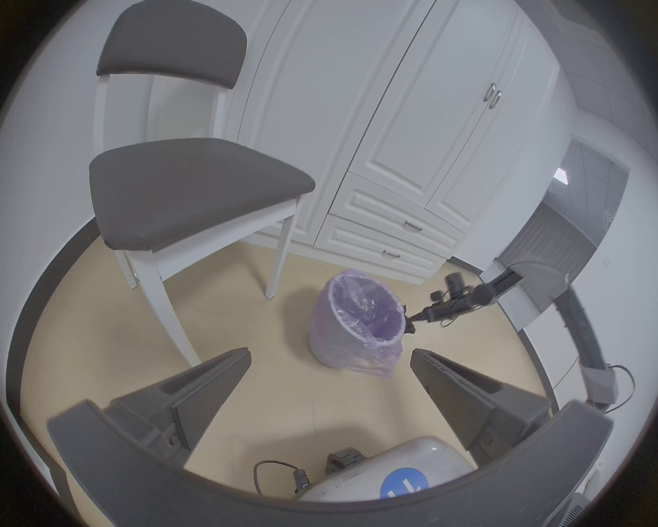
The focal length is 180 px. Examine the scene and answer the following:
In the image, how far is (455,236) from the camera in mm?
851

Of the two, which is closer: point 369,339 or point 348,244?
point 369,339

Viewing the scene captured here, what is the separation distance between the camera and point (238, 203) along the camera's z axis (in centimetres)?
19.7

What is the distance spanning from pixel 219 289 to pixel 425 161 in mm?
905

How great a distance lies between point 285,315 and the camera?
0.596 meters

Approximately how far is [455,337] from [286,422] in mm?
1000

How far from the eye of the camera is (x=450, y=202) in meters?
0.713

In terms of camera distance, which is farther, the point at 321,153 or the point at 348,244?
the point at 348,244

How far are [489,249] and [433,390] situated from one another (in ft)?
8.487

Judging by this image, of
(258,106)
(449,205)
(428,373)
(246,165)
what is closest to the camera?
(428,373)

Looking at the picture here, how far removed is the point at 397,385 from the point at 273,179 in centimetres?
72.4

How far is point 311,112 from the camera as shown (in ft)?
1.498

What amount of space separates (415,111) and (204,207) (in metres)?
0.705

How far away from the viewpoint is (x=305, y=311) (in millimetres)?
644

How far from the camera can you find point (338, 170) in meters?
0.597

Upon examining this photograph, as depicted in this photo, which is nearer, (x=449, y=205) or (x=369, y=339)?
(x=369, y=339)

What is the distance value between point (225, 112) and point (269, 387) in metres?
0.843

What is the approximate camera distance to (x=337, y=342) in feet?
1.249

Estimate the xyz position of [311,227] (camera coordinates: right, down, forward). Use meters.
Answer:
(-0.074, -0.159, 0.754)

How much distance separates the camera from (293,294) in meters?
0.681

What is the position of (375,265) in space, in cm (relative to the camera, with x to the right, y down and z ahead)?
(25.5, 0.4, 94.8)

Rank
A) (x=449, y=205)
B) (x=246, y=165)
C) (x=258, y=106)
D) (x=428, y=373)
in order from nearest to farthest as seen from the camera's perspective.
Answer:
(x=428, y=373)
(x=246, y=165)
(x=258, y=106)
(x=449, y=205)

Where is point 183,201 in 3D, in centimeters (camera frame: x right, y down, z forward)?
(-15.0, -6.5, 14.7)
